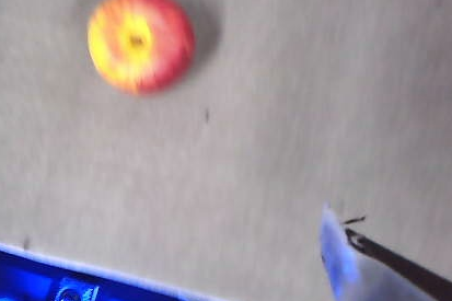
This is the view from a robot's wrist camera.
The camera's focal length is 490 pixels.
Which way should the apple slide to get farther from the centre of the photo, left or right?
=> left
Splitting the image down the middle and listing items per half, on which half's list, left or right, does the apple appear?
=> left
